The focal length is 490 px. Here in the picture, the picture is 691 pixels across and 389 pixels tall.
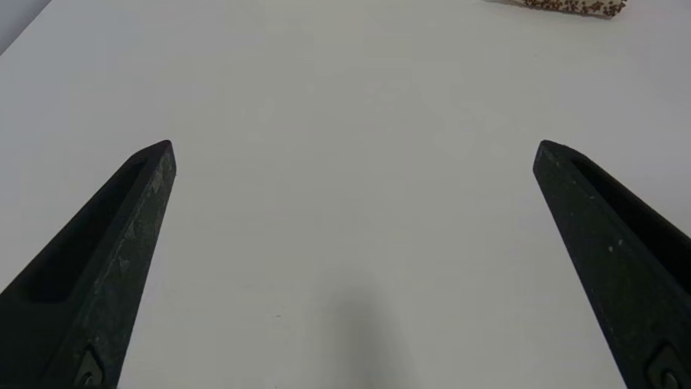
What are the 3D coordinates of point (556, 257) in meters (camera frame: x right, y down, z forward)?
(0.091, 0.027, 0.221)

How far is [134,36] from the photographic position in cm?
38.0

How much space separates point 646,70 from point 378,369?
0.27m

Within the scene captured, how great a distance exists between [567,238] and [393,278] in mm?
107

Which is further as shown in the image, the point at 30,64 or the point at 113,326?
the point at 30,64

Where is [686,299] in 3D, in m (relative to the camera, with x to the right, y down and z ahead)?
(0.052, 0.016, 0.079)

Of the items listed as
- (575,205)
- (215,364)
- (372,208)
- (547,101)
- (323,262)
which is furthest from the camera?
(547,101)

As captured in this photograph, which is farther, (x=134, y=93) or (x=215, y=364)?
(x=134, y=93)

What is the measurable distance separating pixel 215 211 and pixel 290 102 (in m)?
0.10

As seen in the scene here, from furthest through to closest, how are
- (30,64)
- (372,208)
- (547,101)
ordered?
(30,64) > (547,101) > (372,208)

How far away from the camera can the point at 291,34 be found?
1.228 feet

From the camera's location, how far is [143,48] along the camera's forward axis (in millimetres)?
364

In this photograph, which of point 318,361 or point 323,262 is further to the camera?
point 323,262

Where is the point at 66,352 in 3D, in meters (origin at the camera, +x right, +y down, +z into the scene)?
(-0.039, 0.022, 0.067)

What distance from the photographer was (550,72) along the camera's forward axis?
0.33m

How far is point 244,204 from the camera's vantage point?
245 millimetres

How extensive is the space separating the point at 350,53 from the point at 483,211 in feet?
0.55

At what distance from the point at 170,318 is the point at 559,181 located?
0.515 feet

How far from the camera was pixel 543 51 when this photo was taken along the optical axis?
1.143 ft

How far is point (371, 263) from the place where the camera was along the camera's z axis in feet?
0.72

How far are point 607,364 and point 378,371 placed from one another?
0.271 feet

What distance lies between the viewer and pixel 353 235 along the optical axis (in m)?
0.23

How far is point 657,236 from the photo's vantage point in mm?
92
